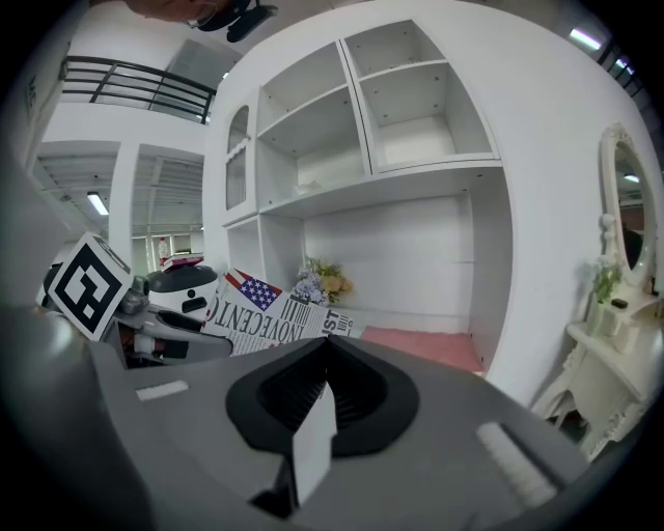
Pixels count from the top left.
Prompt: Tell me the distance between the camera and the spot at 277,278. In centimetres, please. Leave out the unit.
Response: 59.3

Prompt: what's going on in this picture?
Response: a gripper's wide-angle view of a white shelving unit with empty cubbies, a bunch of flowers, some newspaper-print material with an american flag on it, and a white vanity off to the right.

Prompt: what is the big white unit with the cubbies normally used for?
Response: storing and displaying things

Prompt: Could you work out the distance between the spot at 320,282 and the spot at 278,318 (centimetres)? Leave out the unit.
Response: 34.9

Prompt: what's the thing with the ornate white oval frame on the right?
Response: it's a mirror on a white vanity table.

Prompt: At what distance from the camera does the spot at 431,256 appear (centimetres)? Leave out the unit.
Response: 49.1

